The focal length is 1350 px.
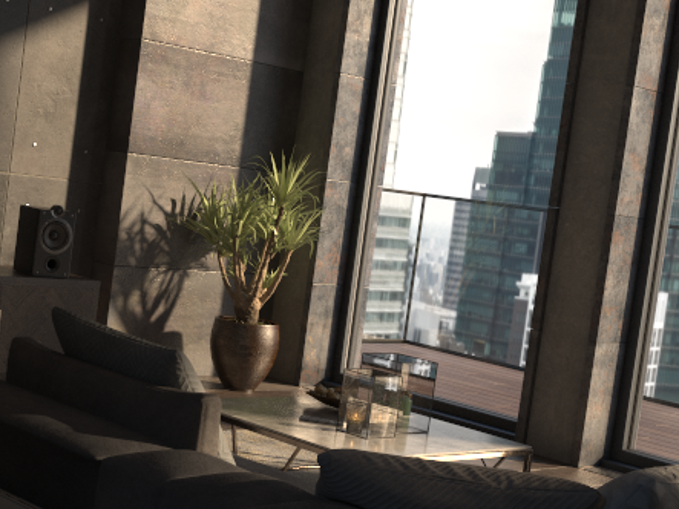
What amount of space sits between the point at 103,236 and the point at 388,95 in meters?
1.85

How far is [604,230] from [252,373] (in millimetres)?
2046

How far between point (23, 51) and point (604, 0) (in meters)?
2.88

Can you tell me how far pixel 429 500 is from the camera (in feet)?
8.08

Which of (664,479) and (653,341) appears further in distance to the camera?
(653,341)

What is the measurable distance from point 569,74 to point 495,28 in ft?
2.71

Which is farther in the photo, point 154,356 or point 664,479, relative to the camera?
point 154,356

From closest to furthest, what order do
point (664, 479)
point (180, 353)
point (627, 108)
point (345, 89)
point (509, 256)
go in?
point (664, 479) < point (180, 353) < point (627, 108) < point (509, 256) < point (345, 89)

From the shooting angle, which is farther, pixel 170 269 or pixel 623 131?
pixel 170 269

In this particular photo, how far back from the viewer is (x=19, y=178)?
271 inches

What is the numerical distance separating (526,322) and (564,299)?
51cm

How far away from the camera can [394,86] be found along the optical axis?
779cm

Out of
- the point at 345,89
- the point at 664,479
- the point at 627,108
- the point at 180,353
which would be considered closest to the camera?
the point at 664,479

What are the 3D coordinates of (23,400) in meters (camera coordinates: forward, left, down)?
(3.13, 0.74, 0.34)

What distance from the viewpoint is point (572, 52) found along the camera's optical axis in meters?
6.60

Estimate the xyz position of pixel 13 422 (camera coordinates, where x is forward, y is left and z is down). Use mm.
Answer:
(2940, 718, 369)

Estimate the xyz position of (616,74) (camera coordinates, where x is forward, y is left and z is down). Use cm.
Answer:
(646, -130, -85)

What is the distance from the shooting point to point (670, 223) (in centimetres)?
652

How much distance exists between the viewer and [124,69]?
282 inches

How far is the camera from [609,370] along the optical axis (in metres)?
6.52

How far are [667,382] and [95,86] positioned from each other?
3.28 meters

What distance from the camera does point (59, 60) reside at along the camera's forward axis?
695 centimetres

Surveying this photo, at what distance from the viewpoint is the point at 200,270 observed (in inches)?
299
